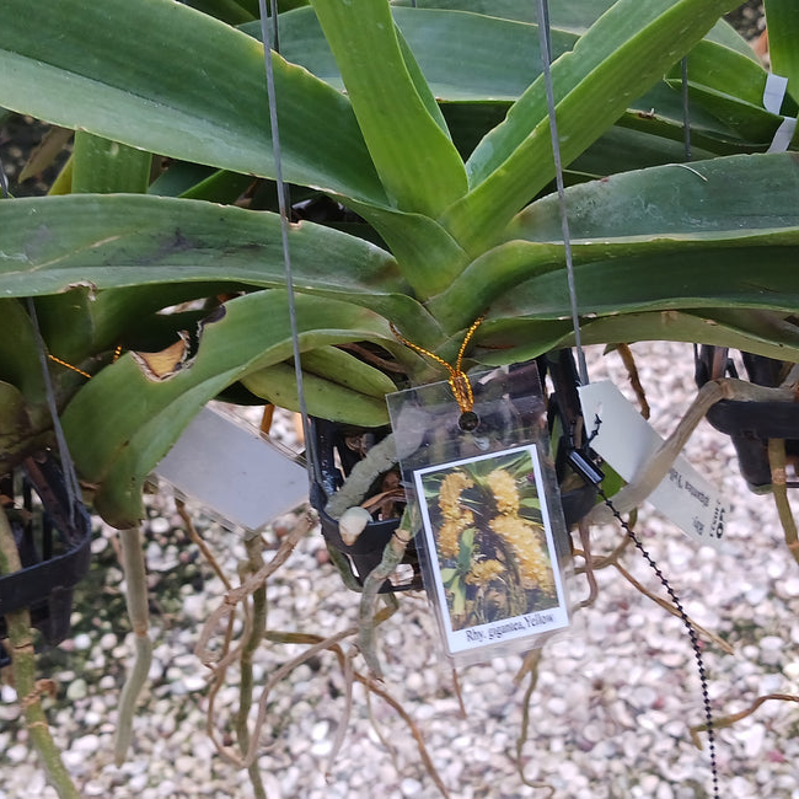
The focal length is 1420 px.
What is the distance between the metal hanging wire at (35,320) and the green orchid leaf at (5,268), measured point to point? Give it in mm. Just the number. 36
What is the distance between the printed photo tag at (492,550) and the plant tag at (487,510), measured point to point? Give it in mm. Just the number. 14
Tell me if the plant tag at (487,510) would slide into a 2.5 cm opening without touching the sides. no
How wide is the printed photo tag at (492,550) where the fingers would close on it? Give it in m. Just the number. 0.04
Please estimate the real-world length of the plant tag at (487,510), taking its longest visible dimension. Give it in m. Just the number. 0.10
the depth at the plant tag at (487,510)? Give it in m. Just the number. 0.49
